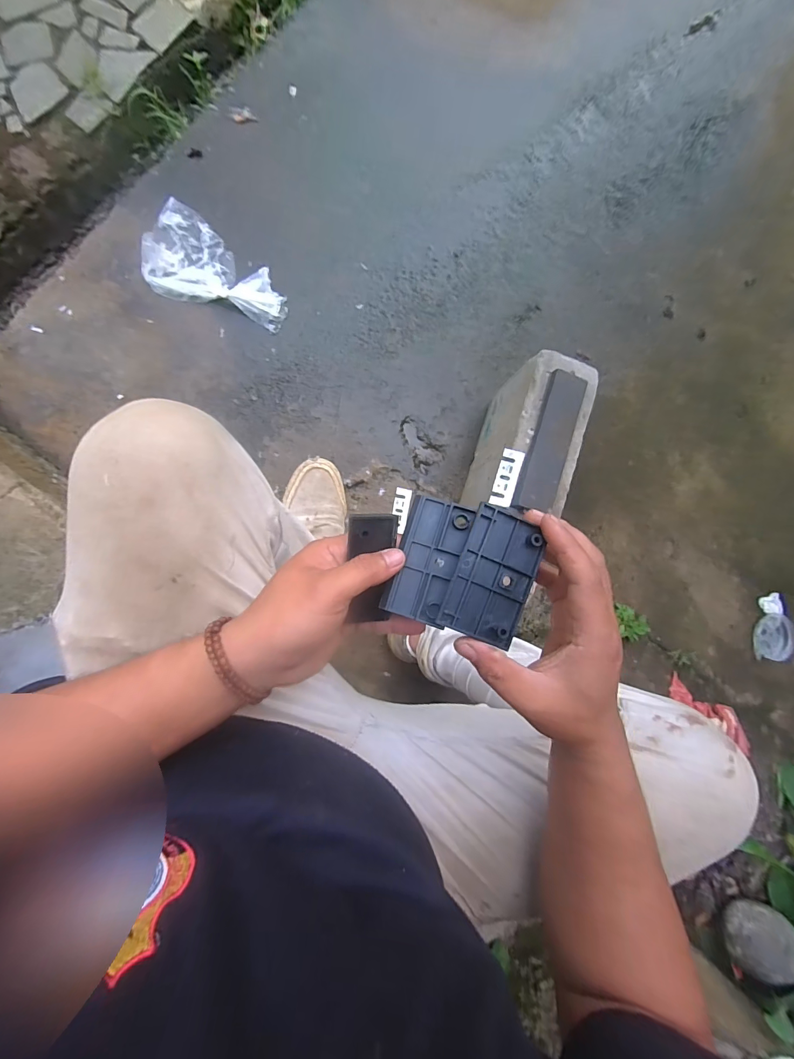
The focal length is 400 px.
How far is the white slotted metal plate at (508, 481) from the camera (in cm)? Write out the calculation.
Opposite edges: (514, 449), (498, 506)
Actual span ≈ 8.2 cm
Span in the image = √((514 − 498)² + (506 − 449)²) = 59 px
Distance from the camera = focal length × actual span / span in the image = 400 × 8.2 / 59 = 55.6 cm
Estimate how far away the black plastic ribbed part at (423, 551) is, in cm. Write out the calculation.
Opposite edges: (441, 501), (408, 618)
Actual span ≈ 8.4 cm
Span in the image = √((441 − 408)² + (618 − 501)²) = 122 px
Distance from the camera = focal length × actual span / span in the image = 400 × 8.4 / 122 = 27.5 cm
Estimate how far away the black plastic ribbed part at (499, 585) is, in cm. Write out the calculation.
Opposite edges: (514, 510), (469, 636)
Actual span ≈ 8.7 cm
Span in the image = √((514 − 469)² + (636 − 510)²) = 134 px
Distance from the camera = focal length × actual span / span in the image = 400 × 8.7 / 134 = 26.0 cm
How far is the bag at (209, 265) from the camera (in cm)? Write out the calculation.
Opposite edges: (144, 233), (280, 327)
Actual span ≈ 28.7 cm
Span in the image = √((280 − 144)² + (327 − 233)²) = 165 px
Distance from the camera = focal length × actual span / span in the image = 400 × 28.7 / 165 = 69.6 cm
